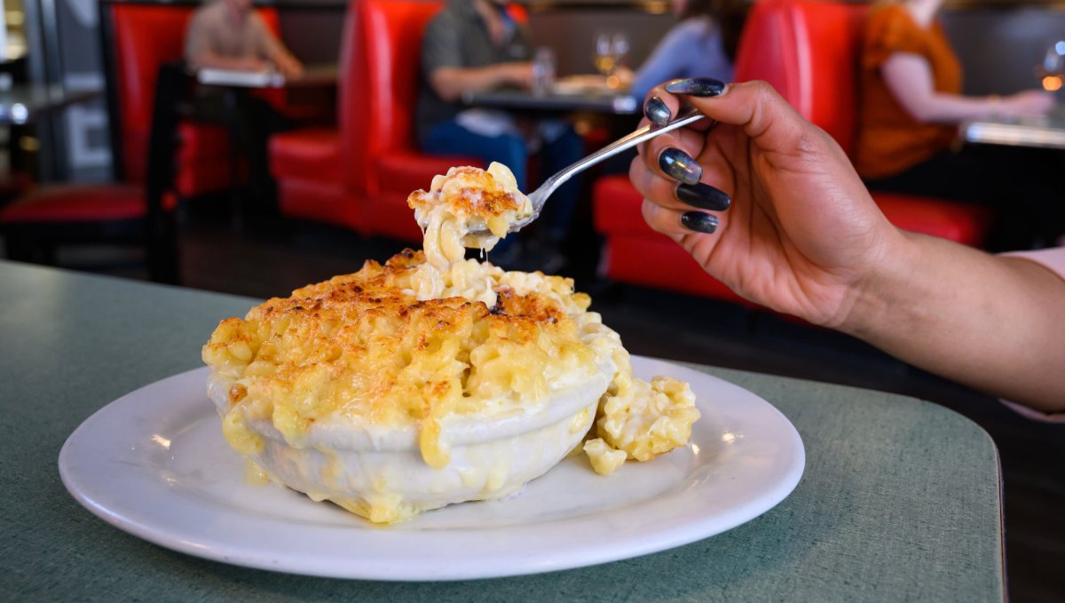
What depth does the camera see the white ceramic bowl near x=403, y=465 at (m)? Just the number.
0.456
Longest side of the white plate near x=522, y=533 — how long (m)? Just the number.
0.251
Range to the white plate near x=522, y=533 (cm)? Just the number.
44.7
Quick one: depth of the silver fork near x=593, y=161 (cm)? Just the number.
55.7
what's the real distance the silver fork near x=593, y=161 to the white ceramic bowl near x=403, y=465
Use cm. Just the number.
16.6
